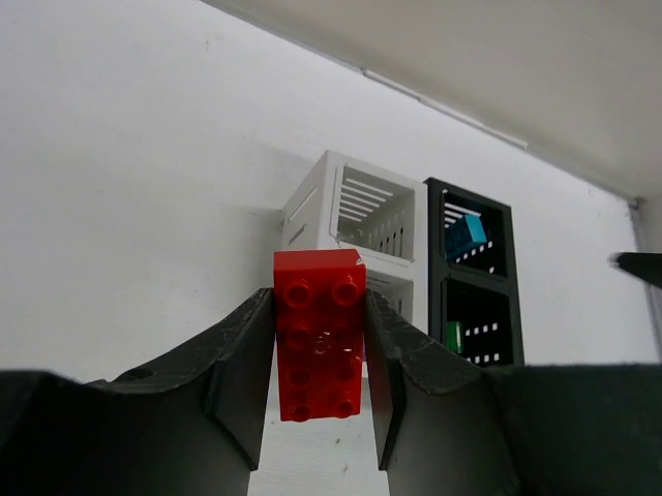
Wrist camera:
Query: Figure out whether the red lego near <320, 336> or the white container near <357, 217> is nearer the camera.
Result: red lego
Query: Please report the distance between the lens and the point at <392, 35>. (Unit: m)
Result: 0.570
Query: Calculate the distance from the white container near <357, 217> to the red lego near <320, 336>. (Unit: m)
Result: 0.309
Query: What's the camera depth reading for the point at <170, 280>? (Unit: m)
Result: 0.389
